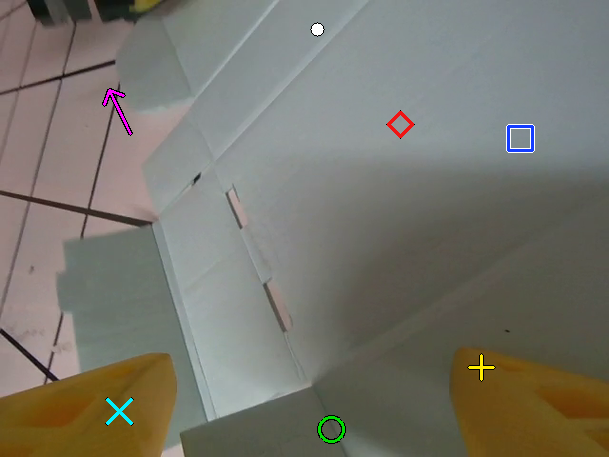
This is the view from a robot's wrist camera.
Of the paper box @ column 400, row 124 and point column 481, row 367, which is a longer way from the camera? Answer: the paper box @ column 400, row 124
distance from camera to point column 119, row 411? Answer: 6.9 cm
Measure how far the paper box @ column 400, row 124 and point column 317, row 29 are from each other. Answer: 5.9 cm
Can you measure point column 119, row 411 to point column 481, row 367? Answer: 7.2 cm
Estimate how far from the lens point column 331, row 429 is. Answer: 11.4 cm
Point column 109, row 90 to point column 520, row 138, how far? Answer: 24.4 cm
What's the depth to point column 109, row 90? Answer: 24.3 cm
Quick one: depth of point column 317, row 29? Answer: 14.7 cm
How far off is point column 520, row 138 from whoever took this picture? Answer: 9.8 cm
